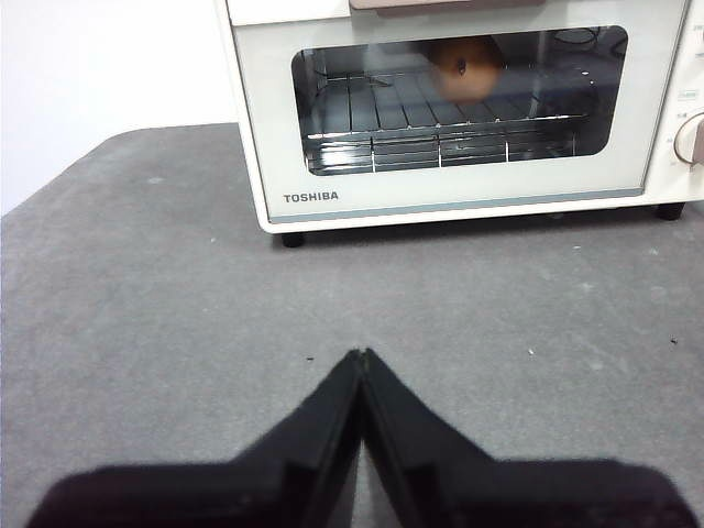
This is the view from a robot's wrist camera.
Work out which of the grey table at [166, 331] and the spot at pixel [411, 405] is closer to the camera.
The spot at pixel [411, 405].
How far into the scene is the spot at pixel [677, 91], counting from the camera?
345 mm.
Estimate the distance that separates the grey table at [166, 331] and the spot at pixel [105, 398].
62 mm.
Is distance camera to the spot at pixel [288, 169] smaller than 200 mm?
No.
What's the depth of the spot at pixel [317, 262] in this frame?
408 mm.
